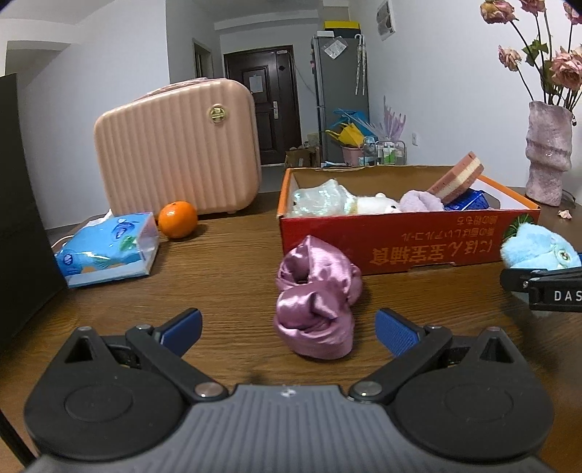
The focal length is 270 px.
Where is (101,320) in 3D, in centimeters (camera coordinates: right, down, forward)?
(-20.4, 8.3, 23.5)

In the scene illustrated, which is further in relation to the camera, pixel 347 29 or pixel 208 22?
pixel 208 22

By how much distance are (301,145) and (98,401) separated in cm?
481.8

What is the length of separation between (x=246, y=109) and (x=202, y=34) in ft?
12.535

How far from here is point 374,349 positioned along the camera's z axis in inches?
7.43

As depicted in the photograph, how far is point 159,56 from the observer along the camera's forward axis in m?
1.950

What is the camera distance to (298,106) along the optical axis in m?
4.200

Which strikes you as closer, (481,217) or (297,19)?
(481,217)

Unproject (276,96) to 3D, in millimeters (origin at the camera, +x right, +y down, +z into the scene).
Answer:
(-211, -2473, 4113)

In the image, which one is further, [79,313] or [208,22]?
[208,22]

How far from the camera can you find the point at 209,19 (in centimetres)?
300.2

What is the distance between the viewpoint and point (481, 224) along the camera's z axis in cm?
23.8

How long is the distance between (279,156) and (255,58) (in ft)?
6.023

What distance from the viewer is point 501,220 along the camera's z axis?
0.768 ft

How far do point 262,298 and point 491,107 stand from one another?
46.78 inches

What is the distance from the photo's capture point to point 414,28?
119.3 centimetres

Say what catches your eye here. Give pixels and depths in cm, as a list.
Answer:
- pink ribbed hard-shell case (178,145): 40.0 cm
- orange fruit (178,219): 38.3 cm
- blue tissue pack (109,251): 28.2 cm
- shiny purple satin bow (317,302): 16.8 cm

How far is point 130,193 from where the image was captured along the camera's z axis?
17.03 inches
